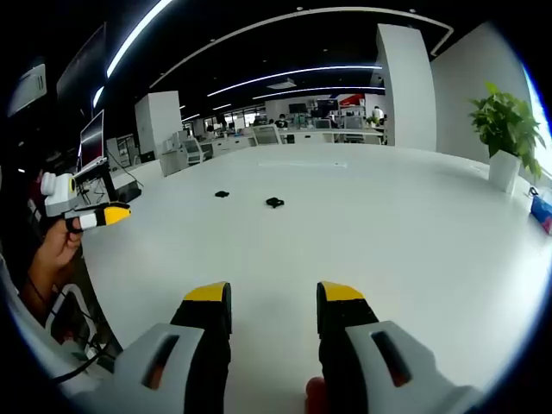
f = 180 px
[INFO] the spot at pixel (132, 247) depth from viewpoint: 0.223 m.
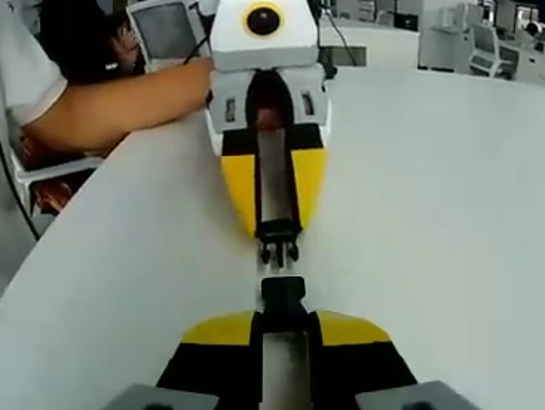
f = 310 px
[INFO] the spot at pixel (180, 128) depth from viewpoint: 0.340 m.
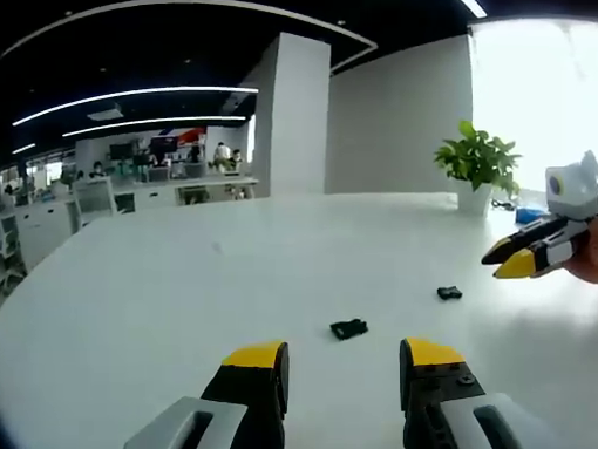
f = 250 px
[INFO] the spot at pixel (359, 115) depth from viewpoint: 2.877 m.
